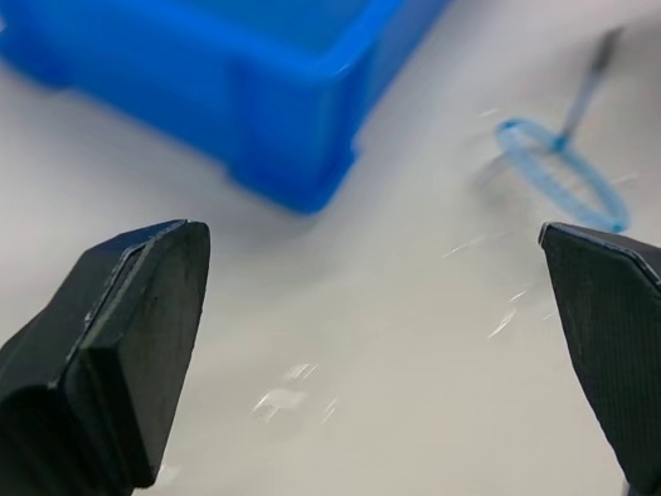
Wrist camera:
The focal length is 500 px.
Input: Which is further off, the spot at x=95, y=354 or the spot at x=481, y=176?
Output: Probably the spot at x=481, y=176.
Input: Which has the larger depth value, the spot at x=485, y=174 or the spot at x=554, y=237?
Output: It's the spot at x=485, y=174.
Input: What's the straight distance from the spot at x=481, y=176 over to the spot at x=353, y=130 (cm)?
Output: Around 7.0 cm.
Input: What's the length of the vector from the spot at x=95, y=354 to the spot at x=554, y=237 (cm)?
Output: About 8.0 cm.
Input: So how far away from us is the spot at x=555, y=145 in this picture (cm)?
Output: The spot at x=555, y=145 sits about 24.6 cm away.
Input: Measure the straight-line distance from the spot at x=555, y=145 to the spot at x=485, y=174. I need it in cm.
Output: My estimate is 4.3 cm.
